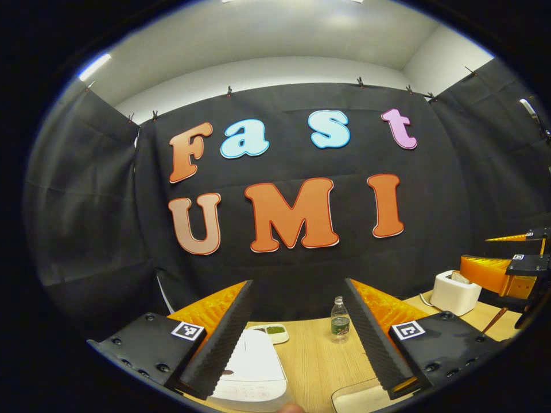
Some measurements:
[request] From where the camera sits, does point <218, 82> lie nearer than point <204, 152>?
[reply] No
[request] From where the camera sits, does point <355, 174> lie nearer than point <166, 294>?
[reply] Yes
[request] What distance is point <301, 195> from the camera at?
[reply] 71.7 centimetres
[request] So how far is point <354, 202> from point <166, 294>?
[reply] 121.3 centimetres
[request] Determine the distance from point <204, 152> to point <301, 195>.
[reply] 56.1 centimetres
